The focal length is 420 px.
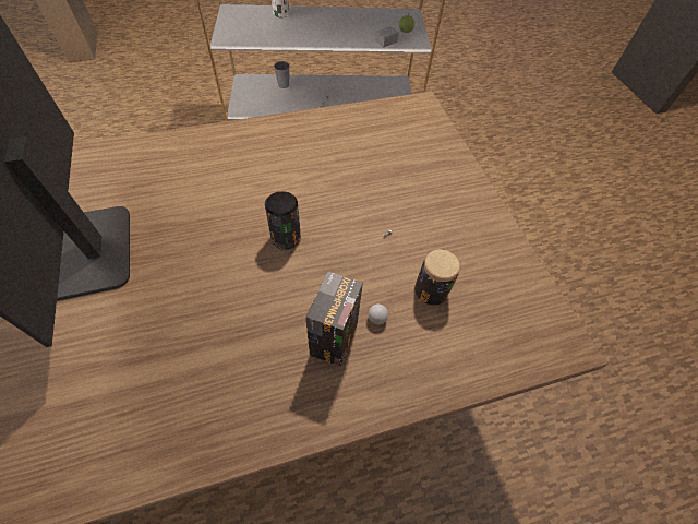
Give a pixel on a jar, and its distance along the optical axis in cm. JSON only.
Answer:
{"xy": [436, 276], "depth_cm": 76.8}

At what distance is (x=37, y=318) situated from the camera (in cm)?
64.5

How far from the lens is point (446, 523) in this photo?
1230 mm

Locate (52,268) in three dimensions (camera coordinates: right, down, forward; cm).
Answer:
(-51.5, 1.0, 72.3)

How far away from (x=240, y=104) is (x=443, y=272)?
4.544ft

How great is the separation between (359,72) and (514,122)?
0.94 m

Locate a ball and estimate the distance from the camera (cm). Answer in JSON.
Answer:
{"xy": [377, 313], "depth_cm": 79.6}

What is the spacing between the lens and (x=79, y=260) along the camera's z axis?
0.87 meters

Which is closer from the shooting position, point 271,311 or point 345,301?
point 345,301

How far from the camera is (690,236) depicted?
1.88m

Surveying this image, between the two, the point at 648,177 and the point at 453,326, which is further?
the point at 648,177

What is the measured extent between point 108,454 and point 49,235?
1.283ft

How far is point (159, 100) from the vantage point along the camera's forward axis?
2251mm

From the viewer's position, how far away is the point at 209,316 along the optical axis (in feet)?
2.69

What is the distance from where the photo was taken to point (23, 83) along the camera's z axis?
2.494 feet

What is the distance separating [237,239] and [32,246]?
36.6cm

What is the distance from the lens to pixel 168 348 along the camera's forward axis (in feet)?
2.56

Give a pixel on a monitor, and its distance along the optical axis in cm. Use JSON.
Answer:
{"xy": [46, 207], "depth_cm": 73.6}

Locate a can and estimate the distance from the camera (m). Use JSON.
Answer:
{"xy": [283, 219], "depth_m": 0.826}

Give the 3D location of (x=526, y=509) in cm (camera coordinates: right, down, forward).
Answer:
(53.7, 74.8, 125.9)

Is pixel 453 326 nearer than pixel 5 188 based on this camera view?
No
